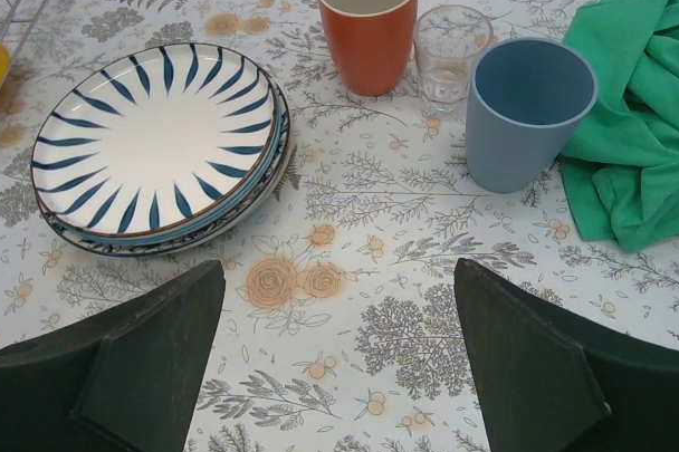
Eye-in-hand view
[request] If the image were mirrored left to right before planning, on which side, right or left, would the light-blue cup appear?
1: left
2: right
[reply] 1: left
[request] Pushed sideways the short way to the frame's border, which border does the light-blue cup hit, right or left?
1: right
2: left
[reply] 1: right
